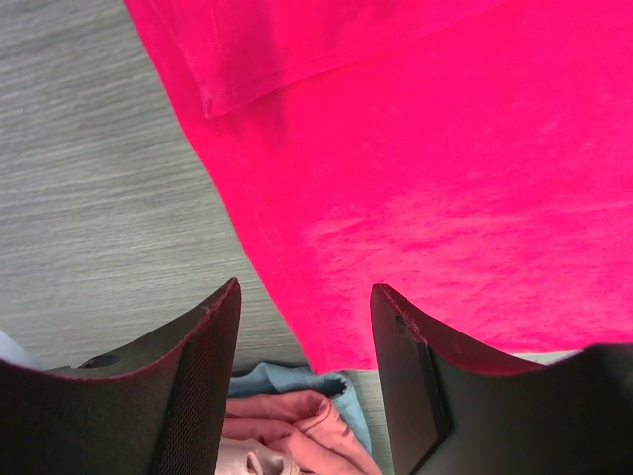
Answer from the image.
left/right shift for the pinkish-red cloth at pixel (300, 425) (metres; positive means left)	0.008
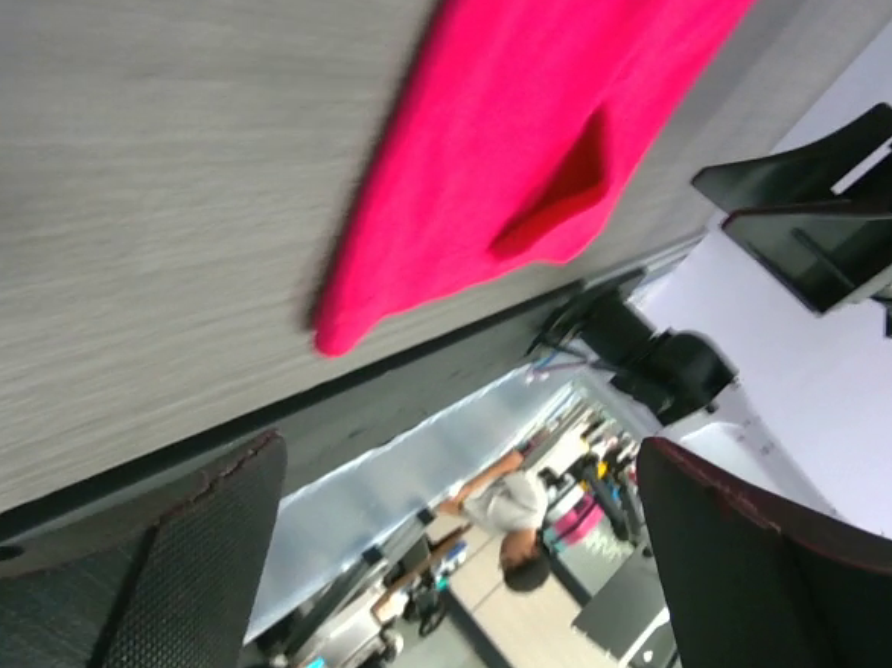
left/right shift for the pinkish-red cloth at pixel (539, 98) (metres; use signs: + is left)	-0.028
